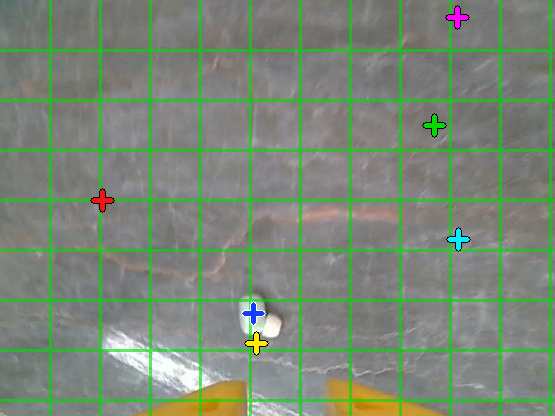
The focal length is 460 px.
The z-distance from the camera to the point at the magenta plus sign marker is 0.25 m.
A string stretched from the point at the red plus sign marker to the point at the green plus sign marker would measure 0.20 m.
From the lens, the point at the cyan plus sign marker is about 0.24 m away.
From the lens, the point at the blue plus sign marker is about 0.25 m away.
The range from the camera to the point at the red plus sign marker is 0.28 m.
